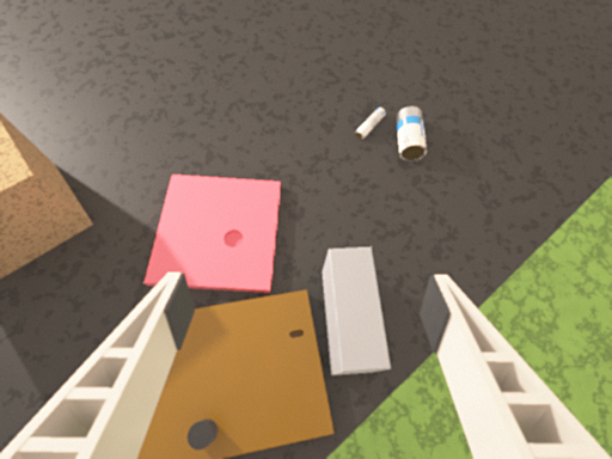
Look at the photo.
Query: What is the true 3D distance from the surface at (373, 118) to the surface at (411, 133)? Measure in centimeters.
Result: about 5cm
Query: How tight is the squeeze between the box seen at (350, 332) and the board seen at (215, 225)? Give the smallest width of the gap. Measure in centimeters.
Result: about 4cm
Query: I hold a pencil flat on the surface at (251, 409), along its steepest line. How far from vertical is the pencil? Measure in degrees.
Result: about 90 deg
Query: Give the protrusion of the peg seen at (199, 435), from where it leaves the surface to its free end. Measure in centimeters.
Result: about 2cm
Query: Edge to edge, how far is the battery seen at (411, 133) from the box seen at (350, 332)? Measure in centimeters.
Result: about 13cm
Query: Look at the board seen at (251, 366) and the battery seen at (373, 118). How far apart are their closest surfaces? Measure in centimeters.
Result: about 18cm
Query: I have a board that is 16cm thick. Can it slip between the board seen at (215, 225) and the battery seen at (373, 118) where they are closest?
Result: nope
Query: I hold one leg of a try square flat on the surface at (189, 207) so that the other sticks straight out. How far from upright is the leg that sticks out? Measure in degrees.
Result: about 0 deg
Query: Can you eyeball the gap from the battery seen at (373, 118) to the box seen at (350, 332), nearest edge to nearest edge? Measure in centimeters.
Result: about 15cm
